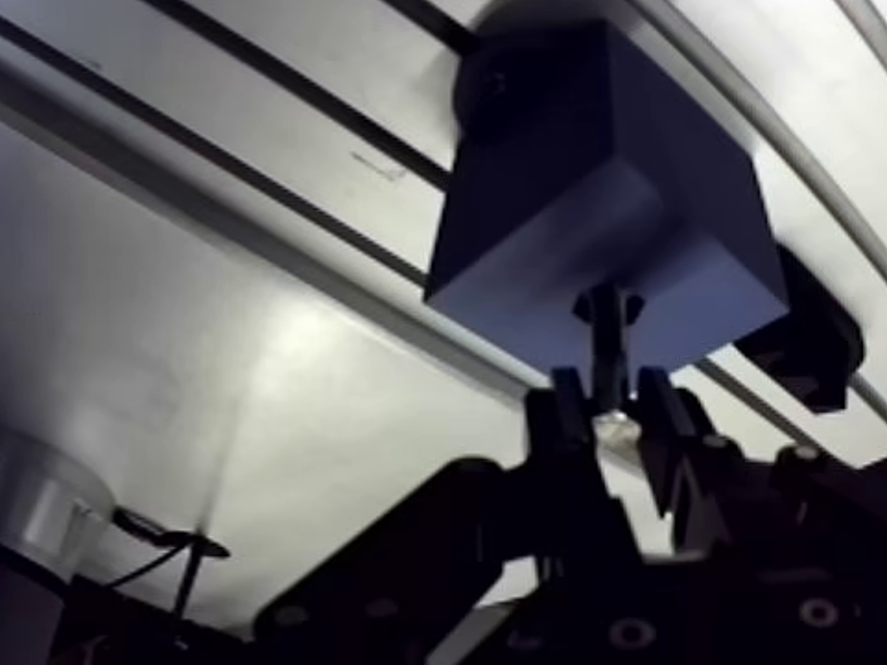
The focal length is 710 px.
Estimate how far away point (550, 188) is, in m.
0.171
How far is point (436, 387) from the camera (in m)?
0.342
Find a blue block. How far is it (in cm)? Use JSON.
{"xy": [602, 177], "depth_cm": 15.9}
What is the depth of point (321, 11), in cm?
20.4
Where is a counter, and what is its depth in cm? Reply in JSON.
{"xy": [220, 341], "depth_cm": 33.0}
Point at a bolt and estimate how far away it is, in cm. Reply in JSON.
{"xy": [609, 350], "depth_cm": 18.0}
